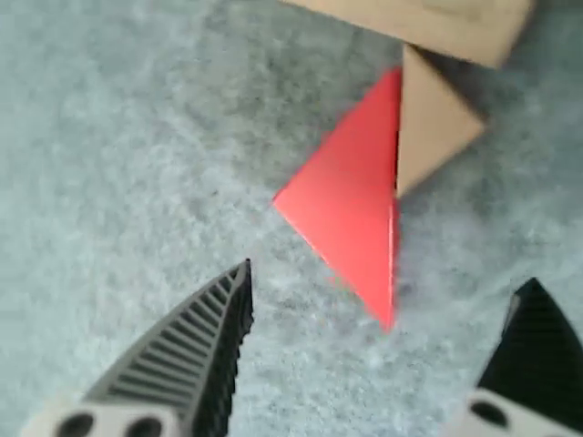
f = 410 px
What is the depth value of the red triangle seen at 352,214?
Around 15.3 cm
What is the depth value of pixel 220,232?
Around 19.2 cm
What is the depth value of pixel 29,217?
Around 26.7 cm
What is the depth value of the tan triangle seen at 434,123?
Around 12.6 cm
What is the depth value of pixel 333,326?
Around 18.0 cm
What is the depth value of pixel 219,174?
Around 18.1 cm
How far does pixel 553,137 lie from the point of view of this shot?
Around 12.1 cm
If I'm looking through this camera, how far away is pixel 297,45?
Around 14.5 cm
